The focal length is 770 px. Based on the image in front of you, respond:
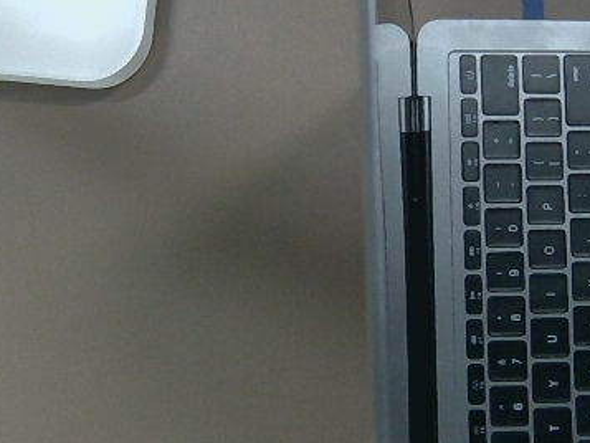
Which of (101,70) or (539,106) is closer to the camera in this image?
(539,106)

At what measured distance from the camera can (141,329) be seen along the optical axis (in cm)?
37.2

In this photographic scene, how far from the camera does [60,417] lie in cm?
37.4

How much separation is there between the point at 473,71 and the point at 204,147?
13.3 cm

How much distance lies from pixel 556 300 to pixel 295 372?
0.409ft

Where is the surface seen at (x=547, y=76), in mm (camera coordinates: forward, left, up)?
(348, -116, 66)

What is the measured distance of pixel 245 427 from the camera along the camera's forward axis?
14.26 inches

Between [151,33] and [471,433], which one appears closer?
[471,433]

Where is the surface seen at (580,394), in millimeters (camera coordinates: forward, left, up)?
(335, -127, -77)

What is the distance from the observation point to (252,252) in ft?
1.207

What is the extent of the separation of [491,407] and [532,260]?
69 millimetres

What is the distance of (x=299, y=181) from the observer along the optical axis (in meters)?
0.367

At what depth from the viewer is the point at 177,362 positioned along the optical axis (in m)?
0.369

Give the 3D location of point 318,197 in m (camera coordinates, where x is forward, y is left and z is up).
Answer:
(0.365, -0.011, 0.011)

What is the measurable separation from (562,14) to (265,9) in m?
0.142

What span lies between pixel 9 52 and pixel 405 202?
204 millimetres

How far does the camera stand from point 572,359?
1.104ft

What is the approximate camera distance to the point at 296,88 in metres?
0.371

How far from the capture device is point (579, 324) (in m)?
0.337

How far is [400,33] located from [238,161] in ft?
0.319
